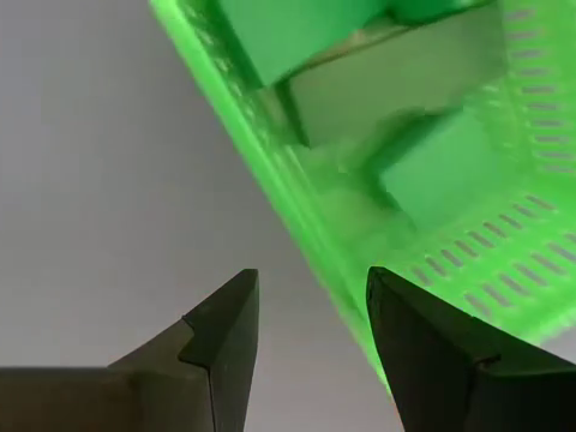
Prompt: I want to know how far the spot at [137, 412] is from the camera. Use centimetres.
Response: 3.7 centimetres

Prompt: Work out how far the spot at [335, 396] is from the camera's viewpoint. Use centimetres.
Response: 22.4 centimetres

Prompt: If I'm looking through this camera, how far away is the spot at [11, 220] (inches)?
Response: 5.6 inches

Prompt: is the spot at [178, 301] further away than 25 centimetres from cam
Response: No

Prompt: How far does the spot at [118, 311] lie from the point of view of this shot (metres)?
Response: 0.167 metres

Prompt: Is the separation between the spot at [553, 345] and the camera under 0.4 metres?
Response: Yes

